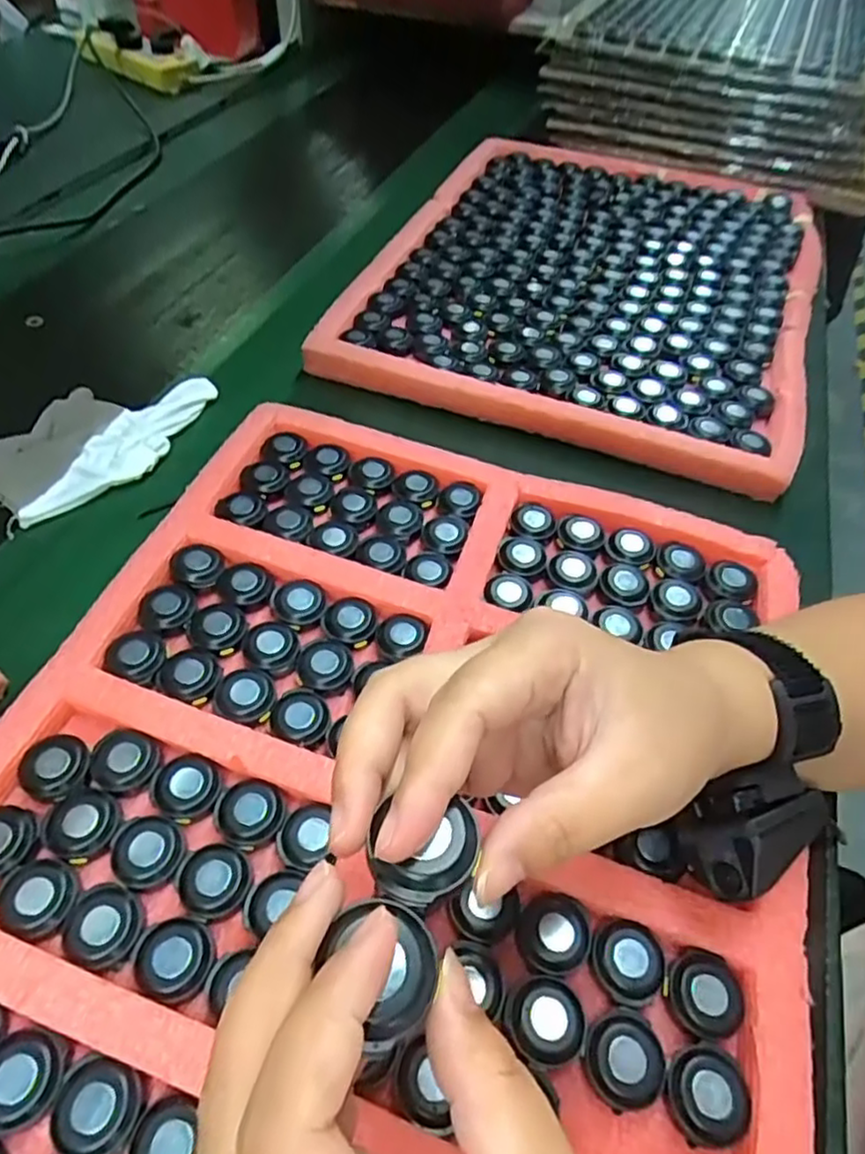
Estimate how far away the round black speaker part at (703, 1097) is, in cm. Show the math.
Edge pixels: (707, 1045), (707, 1148)
Physical size ≈ 3.8 cm
Size in the image = 1148 − 1045 = 103 px
Focal length ≈ 670 px
Depth = focal length × physical size / size in the image = 670 × 3.8 / 103 = 24.7 cm
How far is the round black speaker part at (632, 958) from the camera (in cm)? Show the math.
Edge pixels: (628, 921), (628, 1007)
Physical size ≈ 3.5 cm
Size in the image = 1007 − 921 = 86 px
Depth = focal length × physical size / size in the image = 670 × 3.5 / 86 = 27.3 cm
